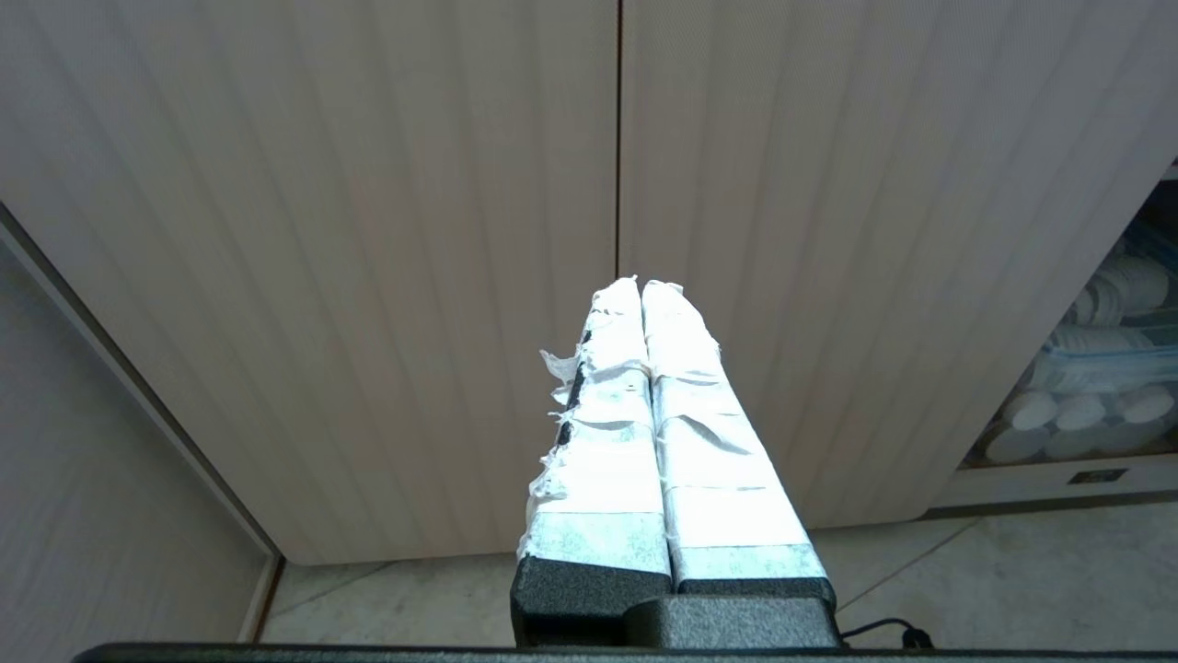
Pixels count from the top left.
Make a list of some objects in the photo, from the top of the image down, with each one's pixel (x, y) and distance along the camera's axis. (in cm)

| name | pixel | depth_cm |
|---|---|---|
| beige wooden cabinet | [340, 243] | 44.3 |
| white paper cup stack | [1141, 284] | 80.7 |
| white paper cup stack | [1108, 307] | 76.7 |
| white paper cup stack | [1081, 310] | 75.8 |
| white paper cup stack | [1071, 339] | 70.4 |
| white paper cup stack | [1149, 402] | 75.7 |
| white paper cup stack | [1033, 409] | 75.9 |
| white paper cup stack | [1078, 412] | 76.8 |
| white paper cup stack | [1122, 438] | 80.2 |
| white paper cup stack | [1004, 444] | 81.2 |
| white paper cup stack | [1064, 445] | 81.2 |

